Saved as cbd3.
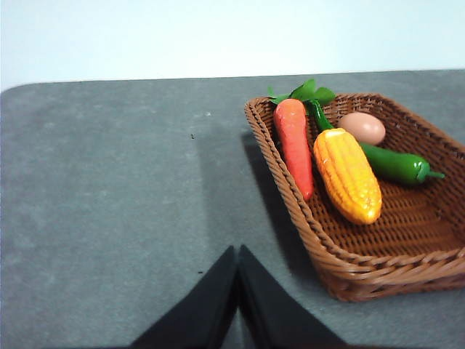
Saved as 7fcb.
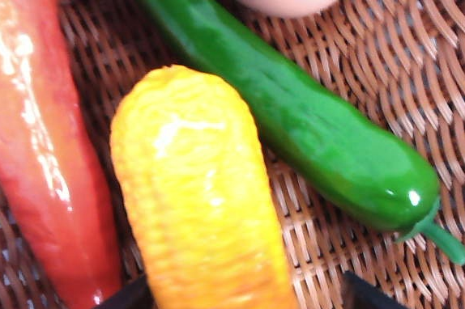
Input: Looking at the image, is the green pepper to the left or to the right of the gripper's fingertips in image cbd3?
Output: right
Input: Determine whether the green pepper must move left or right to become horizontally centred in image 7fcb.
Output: left
